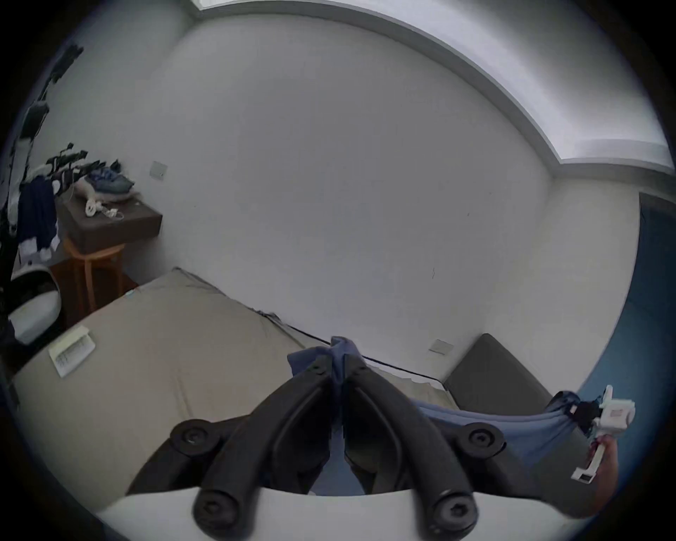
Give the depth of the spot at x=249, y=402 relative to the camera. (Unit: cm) The spot at x=249, y=402 sits about 55.7 centimeters away.
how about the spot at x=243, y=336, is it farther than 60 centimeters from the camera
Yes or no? yes
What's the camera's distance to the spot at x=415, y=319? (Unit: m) 1.094 meters or so.
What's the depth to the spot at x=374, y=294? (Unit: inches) Looks like 41.4 inches.
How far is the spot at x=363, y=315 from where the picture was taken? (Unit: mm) I'd say 1085 millimeters.
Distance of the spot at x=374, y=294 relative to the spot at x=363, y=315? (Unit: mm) 130 millimeters or so.
